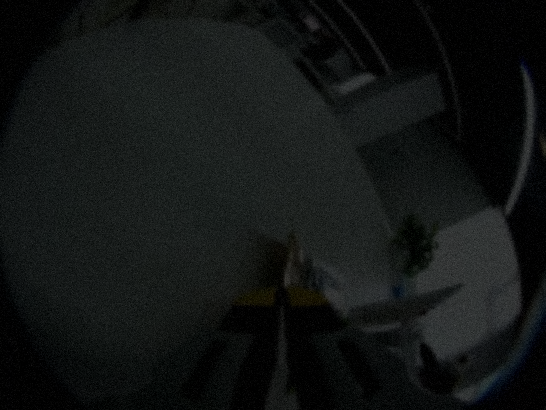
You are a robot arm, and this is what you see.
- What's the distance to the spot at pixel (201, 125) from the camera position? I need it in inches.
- 5.7 inches
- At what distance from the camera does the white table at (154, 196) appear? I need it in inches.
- 3.8 inches
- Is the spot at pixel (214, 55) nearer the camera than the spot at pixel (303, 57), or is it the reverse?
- the spot at pixel (214, 55)
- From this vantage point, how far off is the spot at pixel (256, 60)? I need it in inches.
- 12.8 inches
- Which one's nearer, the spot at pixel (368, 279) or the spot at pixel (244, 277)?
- the spot at pixel (244, 277)
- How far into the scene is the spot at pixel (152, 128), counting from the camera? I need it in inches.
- 4.1 inches
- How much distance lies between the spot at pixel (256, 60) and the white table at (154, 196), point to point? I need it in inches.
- 16.1 inches
